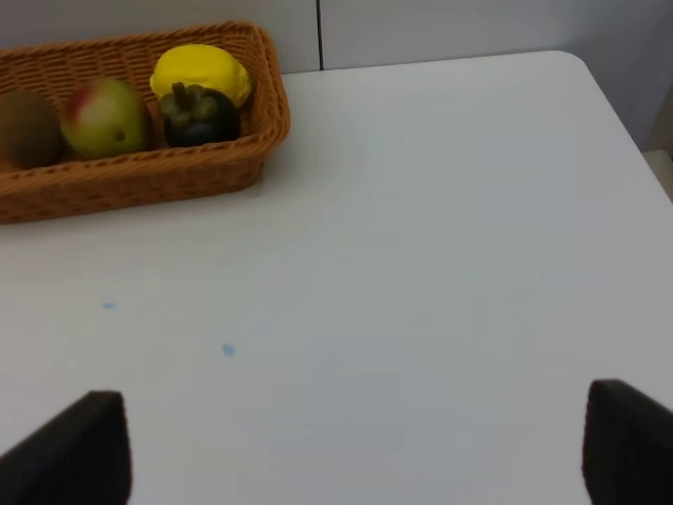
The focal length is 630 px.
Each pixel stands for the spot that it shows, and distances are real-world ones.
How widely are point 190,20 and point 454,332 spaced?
0.407 m

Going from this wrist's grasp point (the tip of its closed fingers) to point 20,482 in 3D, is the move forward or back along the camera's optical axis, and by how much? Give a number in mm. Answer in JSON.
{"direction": "back", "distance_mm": 34}

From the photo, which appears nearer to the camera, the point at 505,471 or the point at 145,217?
the point at 505,471

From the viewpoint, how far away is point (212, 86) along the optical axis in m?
0.563

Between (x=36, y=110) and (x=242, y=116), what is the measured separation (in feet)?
0.577

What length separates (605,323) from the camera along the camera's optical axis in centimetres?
44.2

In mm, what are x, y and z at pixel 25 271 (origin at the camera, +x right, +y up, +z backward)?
(-238, -12, -491)

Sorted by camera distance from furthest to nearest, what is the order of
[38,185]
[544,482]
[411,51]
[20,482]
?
[411,51] → [38,185] → [544,482] → [20,482]

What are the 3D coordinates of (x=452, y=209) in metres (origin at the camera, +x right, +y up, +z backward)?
(0.096, 0.038, -0.520)

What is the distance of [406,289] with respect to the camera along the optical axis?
1.532 feet

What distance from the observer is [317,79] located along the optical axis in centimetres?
64.9

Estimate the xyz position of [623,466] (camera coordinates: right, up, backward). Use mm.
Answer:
(47, -34, -104)

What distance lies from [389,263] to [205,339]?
0.148 metres

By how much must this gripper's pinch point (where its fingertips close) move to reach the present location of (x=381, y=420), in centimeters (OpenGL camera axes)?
(2.4, -7.2, -27.9)

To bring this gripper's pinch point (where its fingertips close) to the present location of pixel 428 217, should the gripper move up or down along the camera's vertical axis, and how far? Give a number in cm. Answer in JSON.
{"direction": "up", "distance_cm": 6.3}

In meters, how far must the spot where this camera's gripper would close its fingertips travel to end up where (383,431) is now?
0.286

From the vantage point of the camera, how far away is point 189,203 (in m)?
0.536

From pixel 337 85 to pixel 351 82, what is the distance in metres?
0.016

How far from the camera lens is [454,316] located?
1.476 feet

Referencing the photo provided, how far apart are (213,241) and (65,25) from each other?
0.290m

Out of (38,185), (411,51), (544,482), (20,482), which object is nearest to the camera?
(20,482)

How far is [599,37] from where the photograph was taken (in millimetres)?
671

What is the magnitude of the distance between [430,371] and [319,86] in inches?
13.42

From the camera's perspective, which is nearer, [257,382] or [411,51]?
[257,382]

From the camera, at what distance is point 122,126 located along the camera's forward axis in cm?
52.4

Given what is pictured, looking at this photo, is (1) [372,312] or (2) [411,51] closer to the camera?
(1) [372,312]

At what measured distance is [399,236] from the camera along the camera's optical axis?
19.79 inches
